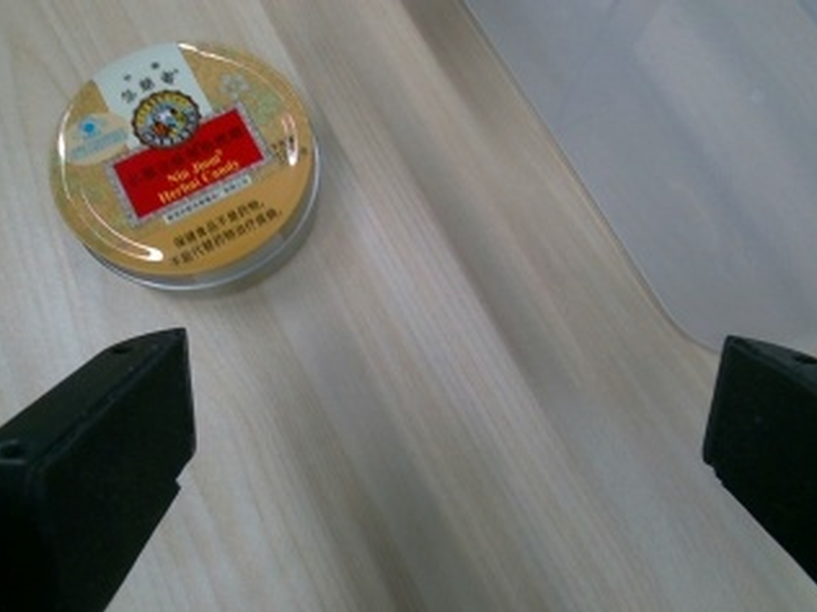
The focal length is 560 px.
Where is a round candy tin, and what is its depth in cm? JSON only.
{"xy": [184, 163], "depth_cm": 15.0}
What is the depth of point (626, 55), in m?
0.19
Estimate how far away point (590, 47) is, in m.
0.19
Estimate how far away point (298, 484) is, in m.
0.15
